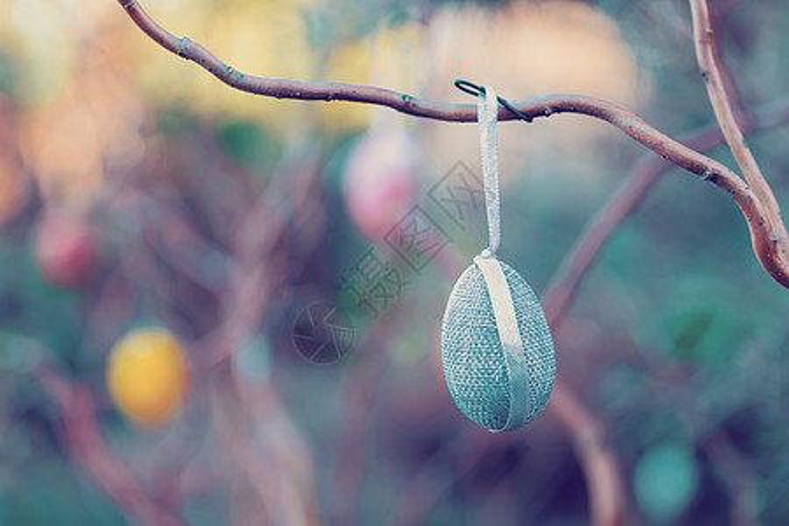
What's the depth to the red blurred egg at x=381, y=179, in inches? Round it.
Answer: 25 in
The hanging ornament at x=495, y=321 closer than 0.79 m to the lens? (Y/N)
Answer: Y
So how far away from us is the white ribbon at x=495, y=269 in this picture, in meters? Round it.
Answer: 0.36 m
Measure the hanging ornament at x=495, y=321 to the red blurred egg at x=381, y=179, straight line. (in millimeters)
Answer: 296 mm
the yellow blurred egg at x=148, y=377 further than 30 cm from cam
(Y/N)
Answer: Y
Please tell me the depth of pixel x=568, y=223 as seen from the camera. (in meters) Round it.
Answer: 0.89 m
